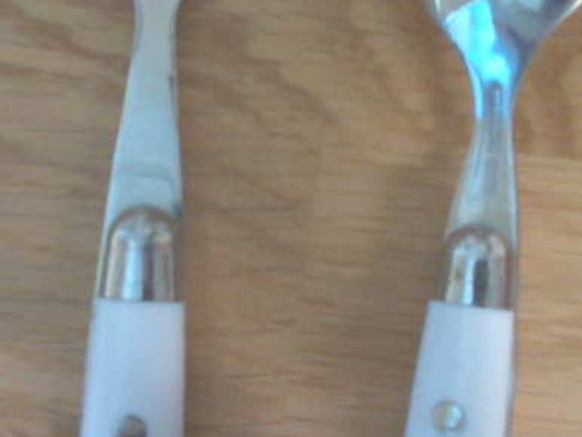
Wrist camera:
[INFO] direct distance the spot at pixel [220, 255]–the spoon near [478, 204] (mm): 41
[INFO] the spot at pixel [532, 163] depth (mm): 151
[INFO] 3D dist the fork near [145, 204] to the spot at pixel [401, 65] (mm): 48
